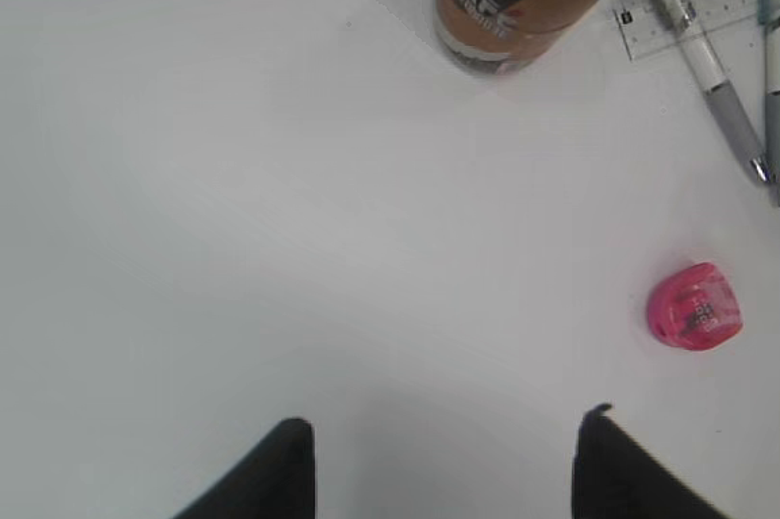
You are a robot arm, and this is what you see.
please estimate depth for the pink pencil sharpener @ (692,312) 31.6 cm
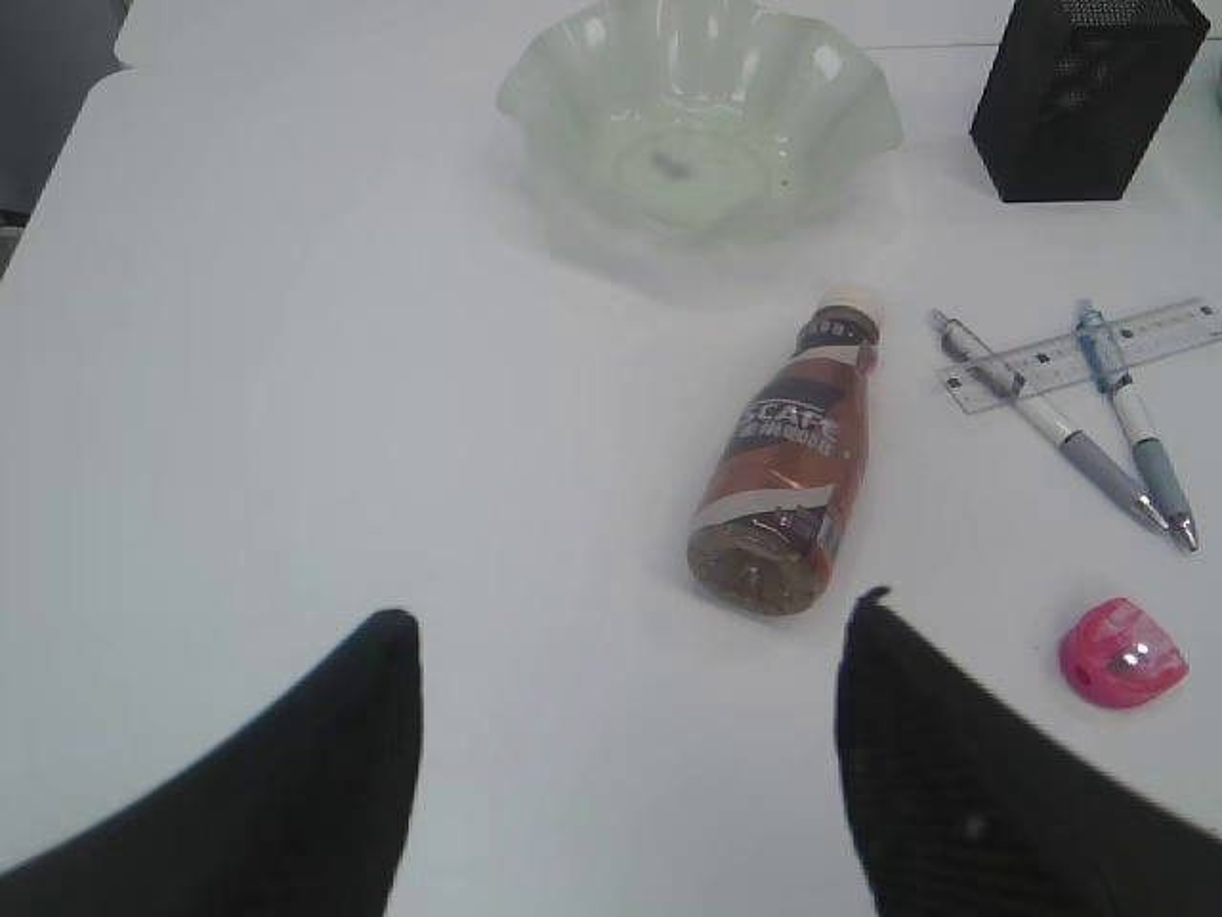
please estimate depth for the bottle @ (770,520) 35.1 cm
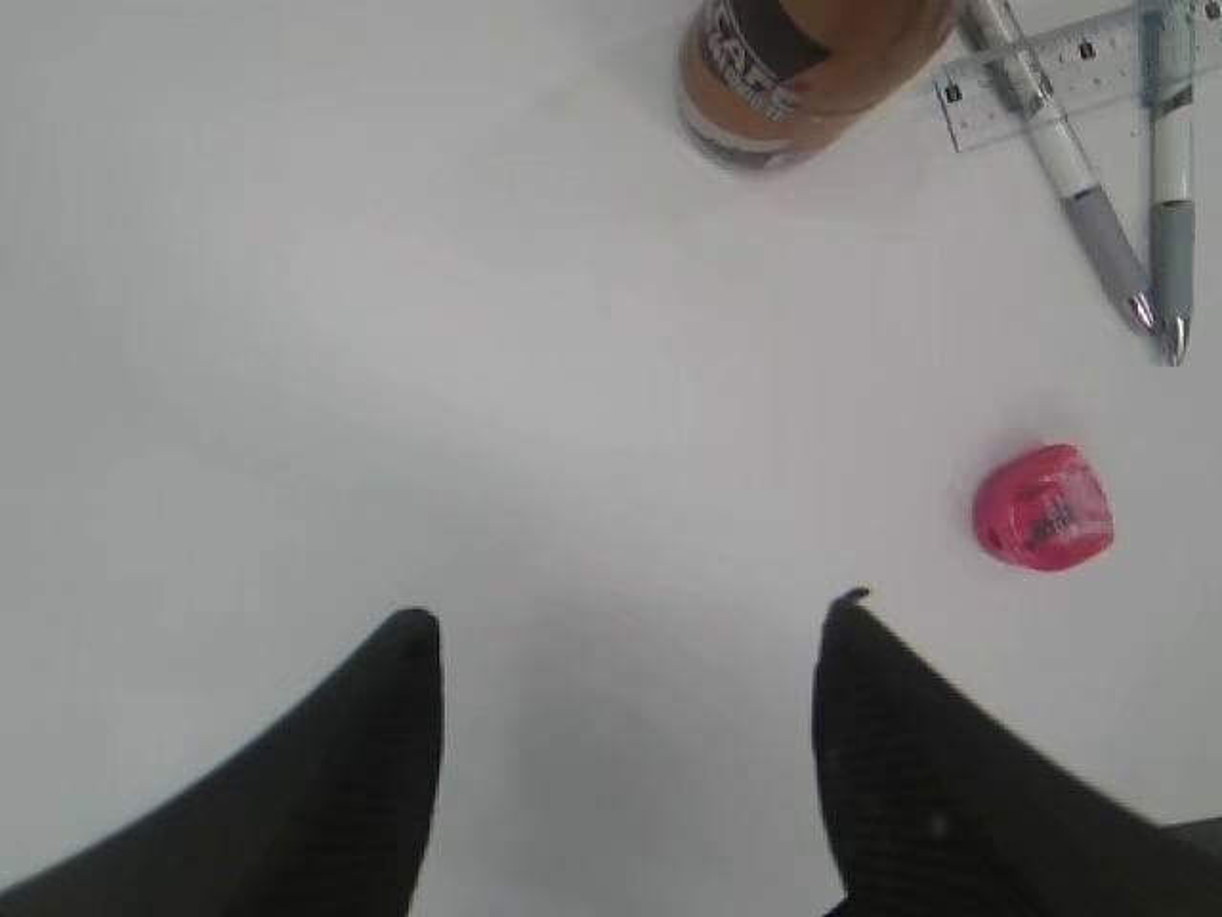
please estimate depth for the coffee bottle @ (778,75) 23.7 cm
